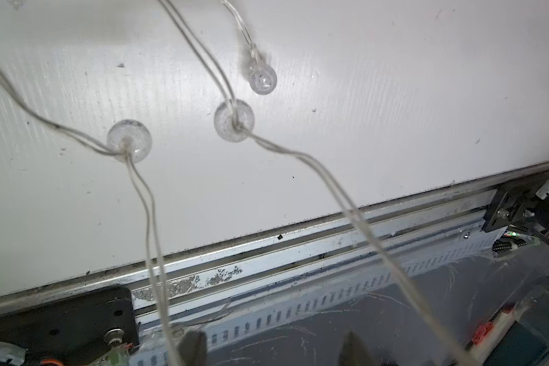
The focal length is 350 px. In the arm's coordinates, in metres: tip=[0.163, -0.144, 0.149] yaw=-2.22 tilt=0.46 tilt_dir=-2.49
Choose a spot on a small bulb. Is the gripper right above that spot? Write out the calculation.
Small bulb: at (128, 137)
Spot straight below the gripper: (170, 119)
Offset right in the picture: about -0.024 m
Offset up in the picture: about -0.006 m
Picture right, in the arm's axes = (cos(yaw), sin(yaw)) = (cos(-2.22), sin(-2.22)) = (-0.605, -0.797)
Picture up, in the arm's axes = (-sin(yaw), cos(yaw)) = (0.797, -0.605)
Move = offset right * picture right + offset up * picture up = -0.024 * (-0.605, -0.797) + (-0.006) * (0.797, -0.605) = (0.010, 0.023) m
Target = tip + move = (0.163, -0.144) + (0.010, 0.023) = (0.173, -0.121) m
Distance to move = sqrt(0.010^2 + 0.023^2) = 0.025 m
Lined up (within 0.02 m)? 0.025 >= 0.02, so no
